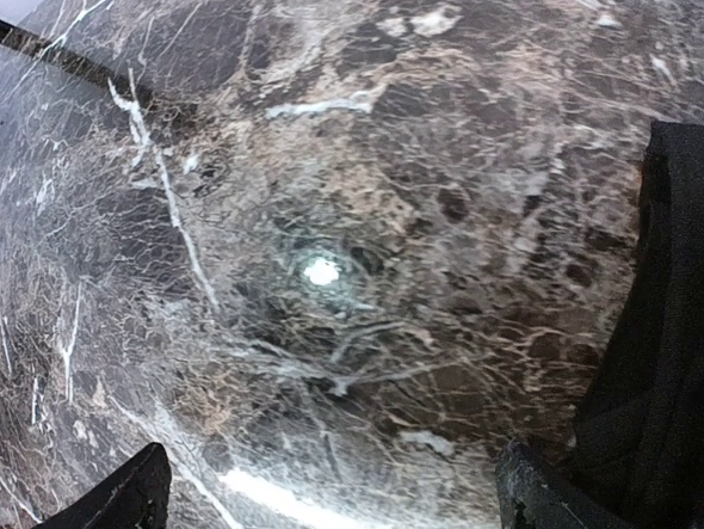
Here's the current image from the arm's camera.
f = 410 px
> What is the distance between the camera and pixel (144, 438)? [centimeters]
15.5cm
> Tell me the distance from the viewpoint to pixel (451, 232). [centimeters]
11.1cm
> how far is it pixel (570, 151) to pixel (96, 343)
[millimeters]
216mm
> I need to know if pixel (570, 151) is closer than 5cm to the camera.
no
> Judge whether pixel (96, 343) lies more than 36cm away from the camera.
no
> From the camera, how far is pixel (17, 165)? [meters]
0.258m
